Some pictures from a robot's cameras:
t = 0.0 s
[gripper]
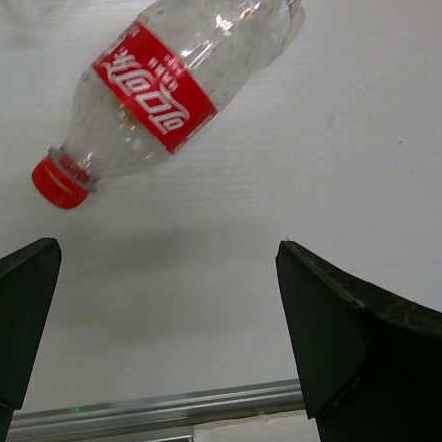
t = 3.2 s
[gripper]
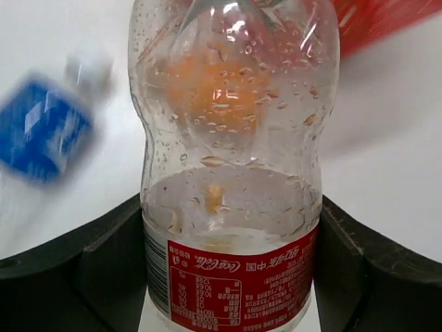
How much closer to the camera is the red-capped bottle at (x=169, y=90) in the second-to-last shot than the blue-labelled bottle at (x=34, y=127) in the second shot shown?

4 inches.

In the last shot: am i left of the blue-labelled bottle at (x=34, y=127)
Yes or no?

No.

